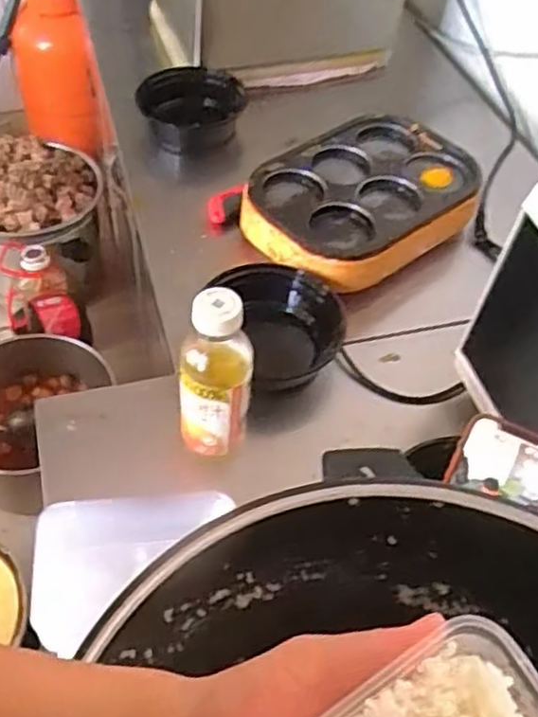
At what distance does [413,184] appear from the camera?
916mm

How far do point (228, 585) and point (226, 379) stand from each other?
0.22 metres

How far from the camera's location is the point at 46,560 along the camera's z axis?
594 millimetres

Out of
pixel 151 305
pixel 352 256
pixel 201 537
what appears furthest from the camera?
pixel 151 305

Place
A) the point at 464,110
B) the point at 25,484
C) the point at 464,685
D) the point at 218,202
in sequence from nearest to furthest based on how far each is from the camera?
the point at 464,685
the point at 218,202
the point at 464,110
the point at 25,484

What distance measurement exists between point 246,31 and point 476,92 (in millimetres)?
437

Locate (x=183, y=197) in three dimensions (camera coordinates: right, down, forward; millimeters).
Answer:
(-130, -237, 1023)

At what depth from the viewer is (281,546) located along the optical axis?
17.40 inches

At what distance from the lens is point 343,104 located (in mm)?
1218

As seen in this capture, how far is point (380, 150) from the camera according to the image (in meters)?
0.98

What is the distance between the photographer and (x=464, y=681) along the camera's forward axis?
281mm

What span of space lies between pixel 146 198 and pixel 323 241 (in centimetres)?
33.4

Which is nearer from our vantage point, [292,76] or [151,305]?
[292,76]

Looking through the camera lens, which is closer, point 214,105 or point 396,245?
point 396,245

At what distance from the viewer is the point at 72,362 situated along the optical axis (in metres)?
1.57

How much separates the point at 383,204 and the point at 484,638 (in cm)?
68.4

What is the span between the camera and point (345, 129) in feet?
3.23

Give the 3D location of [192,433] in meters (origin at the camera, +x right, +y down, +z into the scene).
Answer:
(-0.077, 0.073, 0.677)

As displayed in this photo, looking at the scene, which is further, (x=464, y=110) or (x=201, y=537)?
(x=464, y=110)

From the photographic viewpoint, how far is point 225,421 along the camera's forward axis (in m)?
0.65

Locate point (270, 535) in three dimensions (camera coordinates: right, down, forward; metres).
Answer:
(-0.001, 0.106, 0.421)

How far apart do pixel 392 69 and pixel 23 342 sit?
94.6 cm

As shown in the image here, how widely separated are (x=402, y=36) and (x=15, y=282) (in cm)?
98.0
